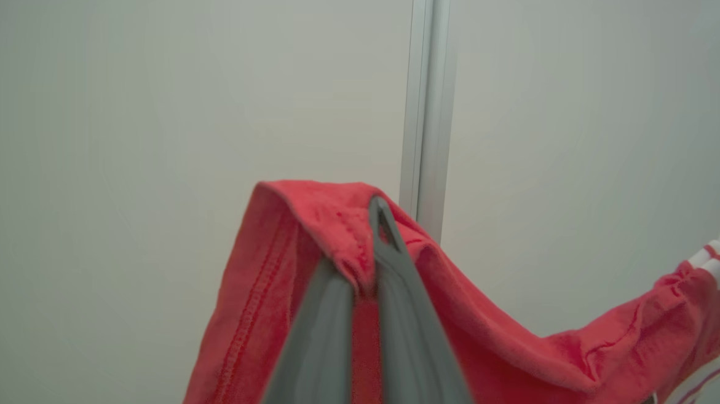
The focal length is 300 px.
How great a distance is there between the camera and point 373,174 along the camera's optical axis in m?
0.368

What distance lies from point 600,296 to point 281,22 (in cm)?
64.6

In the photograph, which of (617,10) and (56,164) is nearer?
(56,164)

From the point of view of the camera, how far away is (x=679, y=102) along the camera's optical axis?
0.494 m

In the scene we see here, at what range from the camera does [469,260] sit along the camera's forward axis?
1.386 feet

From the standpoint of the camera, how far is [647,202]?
0.506m

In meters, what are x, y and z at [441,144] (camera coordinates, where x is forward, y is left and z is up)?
(0.390, -0.106, 0.075)

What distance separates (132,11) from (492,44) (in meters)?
0.426

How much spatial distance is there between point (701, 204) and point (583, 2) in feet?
1.589

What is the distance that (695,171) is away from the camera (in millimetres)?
531

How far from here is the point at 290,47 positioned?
32.2cm

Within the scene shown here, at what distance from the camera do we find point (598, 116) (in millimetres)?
448

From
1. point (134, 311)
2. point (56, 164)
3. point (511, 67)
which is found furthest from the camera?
point (511, 67)

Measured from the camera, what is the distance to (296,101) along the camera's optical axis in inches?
13.06

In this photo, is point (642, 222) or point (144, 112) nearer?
point (144, 112)

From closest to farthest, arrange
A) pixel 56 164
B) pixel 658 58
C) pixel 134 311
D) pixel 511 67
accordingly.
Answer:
pixel 56 164 → pixel 134 311 → pixel 511 67 → pixel 658 58

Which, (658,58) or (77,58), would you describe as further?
(658,58)

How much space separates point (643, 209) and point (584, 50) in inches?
12.03

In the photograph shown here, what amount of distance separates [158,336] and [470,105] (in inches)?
17.88

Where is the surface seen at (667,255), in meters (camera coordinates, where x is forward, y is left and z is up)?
(0.542, -0.591, -0.105)

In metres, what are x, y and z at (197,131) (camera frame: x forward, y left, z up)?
(0.310, 0.167, 0.072)

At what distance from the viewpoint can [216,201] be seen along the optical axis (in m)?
0.323

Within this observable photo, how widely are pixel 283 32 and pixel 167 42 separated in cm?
11.9
